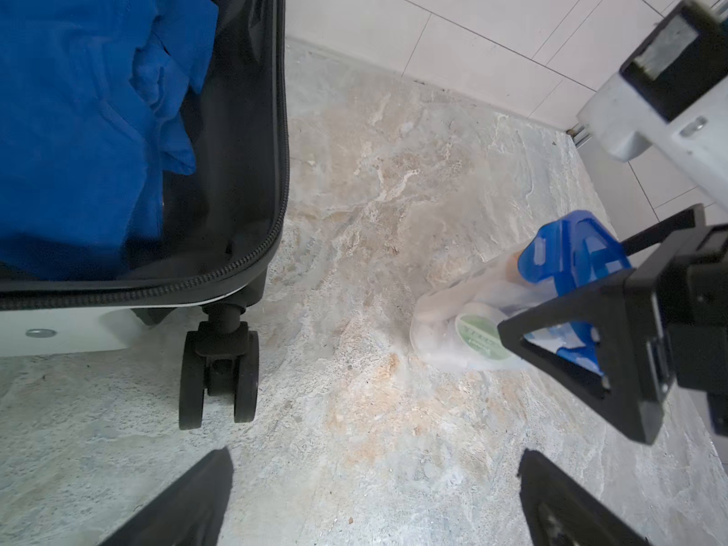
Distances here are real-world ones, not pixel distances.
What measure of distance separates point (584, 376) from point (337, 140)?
33.1 centimetres

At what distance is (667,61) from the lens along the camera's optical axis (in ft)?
0.440

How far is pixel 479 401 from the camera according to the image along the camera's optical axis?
31.1 centimetres

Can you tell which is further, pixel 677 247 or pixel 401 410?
pixel 401 410

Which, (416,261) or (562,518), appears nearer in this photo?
(562,518)

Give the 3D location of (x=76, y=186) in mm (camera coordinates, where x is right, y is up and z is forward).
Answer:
(-158, 44, 177)

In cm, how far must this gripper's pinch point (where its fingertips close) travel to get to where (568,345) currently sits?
13.8

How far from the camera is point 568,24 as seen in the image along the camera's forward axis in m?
0.494

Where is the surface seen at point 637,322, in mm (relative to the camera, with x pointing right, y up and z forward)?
(115, -19, 122)

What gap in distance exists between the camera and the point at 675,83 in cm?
13.3

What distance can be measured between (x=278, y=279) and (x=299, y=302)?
0.027m

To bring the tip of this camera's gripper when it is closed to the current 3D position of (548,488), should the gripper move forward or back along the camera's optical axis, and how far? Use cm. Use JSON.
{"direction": "back", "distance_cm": 1.8}

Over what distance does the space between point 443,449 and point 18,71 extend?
1.266 ft

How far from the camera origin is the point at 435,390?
11.63 inches

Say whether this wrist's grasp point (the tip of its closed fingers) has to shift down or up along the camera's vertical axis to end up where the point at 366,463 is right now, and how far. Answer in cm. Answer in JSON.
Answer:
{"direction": "down", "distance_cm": 9.1}

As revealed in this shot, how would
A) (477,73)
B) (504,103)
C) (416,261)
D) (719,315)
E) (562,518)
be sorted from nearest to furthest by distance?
(562,518)
(719,315)
(416,261)
(477,73)
(504,103)

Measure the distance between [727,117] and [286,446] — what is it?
0.296 m

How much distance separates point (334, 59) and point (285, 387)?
402 millimetres

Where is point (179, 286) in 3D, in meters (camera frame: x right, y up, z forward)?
(-0.076, -0.006, 0.130)

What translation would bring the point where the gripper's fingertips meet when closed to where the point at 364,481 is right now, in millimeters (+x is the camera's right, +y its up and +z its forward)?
(-2, -102, 148)

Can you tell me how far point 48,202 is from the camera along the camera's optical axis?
6.83 inches

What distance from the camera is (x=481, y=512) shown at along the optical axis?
0.265 metres

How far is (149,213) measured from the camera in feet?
0.642

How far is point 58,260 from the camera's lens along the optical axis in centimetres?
17.4

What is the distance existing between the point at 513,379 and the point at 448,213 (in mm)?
208

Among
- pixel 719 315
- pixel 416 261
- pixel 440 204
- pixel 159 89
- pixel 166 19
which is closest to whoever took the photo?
pixel 719 315
